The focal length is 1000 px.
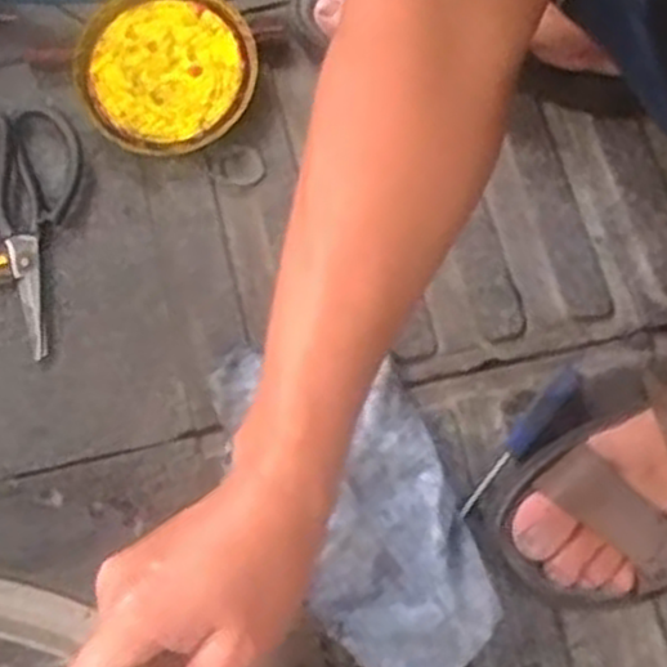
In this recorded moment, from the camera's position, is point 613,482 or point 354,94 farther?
point 613,482

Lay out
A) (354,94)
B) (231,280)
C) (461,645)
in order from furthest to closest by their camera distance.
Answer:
(231,280)
(461,645)
(354,94)

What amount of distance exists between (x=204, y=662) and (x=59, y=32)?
495 millimetres

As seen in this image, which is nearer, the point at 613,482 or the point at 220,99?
the point at 613,482

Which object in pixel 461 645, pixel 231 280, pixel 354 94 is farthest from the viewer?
pixel 231 280

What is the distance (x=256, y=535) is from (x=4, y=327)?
1.034 feet

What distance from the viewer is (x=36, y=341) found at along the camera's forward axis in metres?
0.64

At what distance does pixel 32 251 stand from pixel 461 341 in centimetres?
29.2

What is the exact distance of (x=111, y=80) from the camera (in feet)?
2.24

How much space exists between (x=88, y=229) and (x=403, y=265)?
317 mm

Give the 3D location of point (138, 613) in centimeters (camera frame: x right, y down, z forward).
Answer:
(-7.8, 11.1, 40.1)

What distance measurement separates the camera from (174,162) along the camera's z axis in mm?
684

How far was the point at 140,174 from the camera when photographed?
0.68 metres

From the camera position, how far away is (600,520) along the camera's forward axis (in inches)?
24.04

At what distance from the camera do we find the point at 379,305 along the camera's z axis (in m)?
0.43

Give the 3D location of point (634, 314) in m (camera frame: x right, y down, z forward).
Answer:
(0.193, -0.014, 0.673)

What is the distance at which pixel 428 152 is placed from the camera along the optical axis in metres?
0.42

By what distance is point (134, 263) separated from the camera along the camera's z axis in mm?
671

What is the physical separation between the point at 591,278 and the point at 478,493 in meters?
0.16

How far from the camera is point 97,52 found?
2.247 feet

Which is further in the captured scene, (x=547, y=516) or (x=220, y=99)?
(x=220, y=99)

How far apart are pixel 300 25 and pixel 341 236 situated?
0.35 meters

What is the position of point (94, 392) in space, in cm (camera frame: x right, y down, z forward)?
(-15.7, 3.8, 64.5)
